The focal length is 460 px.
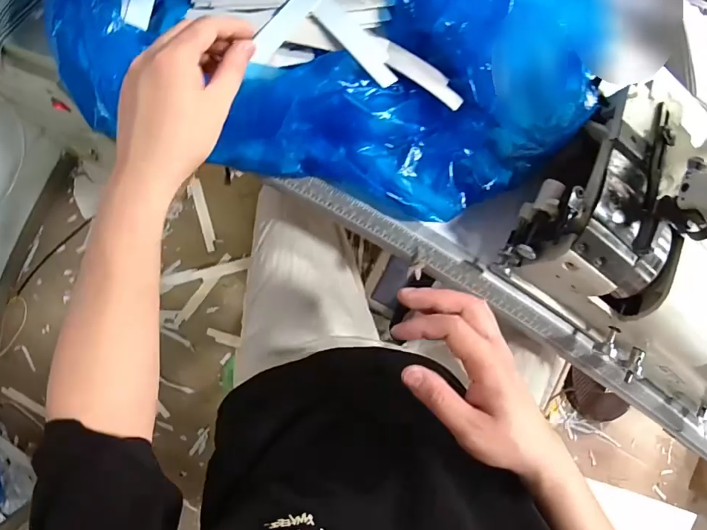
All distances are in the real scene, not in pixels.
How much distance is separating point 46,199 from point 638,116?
4.210ft

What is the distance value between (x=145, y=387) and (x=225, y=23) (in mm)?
283

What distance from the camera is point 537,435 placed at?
0.307m

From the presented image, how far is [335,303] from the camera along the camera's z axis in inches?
23.08

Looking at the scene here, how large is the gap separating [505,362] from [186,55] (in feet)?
1.014

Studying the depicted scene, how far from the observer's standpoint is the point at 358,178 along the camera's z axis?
468mm

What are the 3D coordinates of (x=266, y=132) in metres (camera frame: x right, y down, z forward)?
(-0.086, -0.136, 0.446)

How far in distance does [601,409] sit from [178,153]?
126.6 centimetres

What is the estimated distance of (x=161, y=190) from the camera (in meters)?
0.294

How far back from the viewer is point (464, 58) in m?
0.431

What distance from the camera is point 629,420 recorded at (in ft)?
4.361

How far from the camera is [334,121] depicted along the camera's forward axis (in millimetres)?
439

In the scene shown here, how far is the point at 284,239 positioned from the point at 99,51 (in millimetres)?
335

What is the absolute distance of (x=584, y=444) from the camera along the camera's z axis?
1.260 metres

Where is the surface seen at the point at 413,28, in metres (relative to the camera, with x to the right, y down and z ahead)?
(0.070, -0.260, 0.449)

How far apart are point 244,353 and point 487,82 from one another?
421mm

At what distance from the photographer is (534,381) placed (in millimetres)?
582

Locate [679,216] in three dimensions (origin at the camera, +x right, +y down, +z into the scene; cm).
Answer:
(29.6, -5.3, 33.5)
